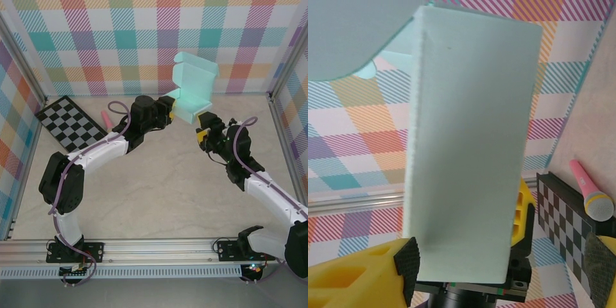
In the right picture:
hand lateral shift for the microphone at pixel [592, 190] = right: 182 millimetres
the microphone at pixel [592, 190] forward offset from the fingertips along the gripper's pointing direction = 345 millimetres
